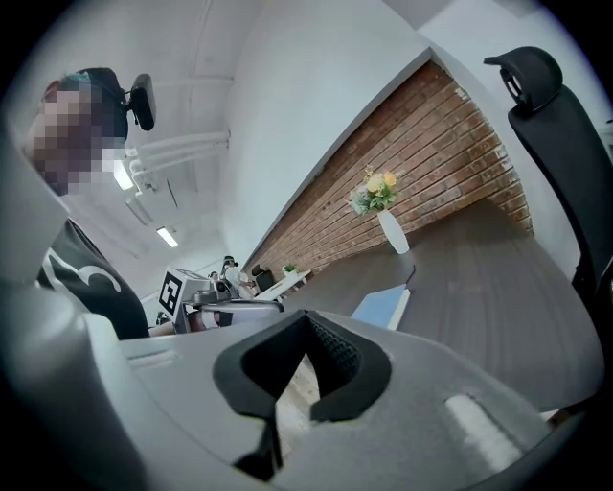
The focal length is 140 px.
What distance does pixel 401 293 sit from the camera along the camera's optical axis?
331 mm

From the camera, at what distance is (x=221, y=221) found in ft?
11.241

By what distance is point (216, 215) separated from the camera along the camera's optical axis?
3.554m

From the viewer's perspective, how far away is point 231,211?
2479mm

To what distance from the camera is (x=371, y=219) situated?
0.890 meters

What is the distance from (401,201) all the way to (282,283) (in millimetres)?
1590

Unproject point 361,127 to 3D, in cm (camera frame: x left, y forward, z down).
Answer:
(-31.0, 67.2, -66.0)

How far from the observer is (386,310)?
1.042ft

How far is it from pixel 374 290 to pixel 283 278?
1.870m

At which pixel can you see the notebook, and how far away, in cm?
[382,307], 33.7 cm

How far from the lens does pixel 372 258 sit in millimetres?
770

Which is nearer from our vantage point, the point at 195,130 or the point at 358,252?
the point at 358,252

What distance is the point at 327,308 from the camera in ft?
1.786

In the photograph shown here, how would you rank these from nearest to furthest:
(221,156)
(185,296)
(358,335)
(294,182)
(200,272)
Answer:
1. (358,335)
2. (185,296)
3. (294,182)
4. (221,156)
5. (200,272)

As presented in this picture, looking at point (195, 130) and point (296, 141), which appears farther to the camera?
point (195, 130)

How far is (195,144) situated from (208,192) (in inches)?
57.62

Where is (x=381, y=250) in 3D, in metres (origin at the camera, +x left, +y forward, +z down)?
(-0.428, 0.779, 0.049)

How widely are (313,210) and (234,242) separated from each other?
2724mm
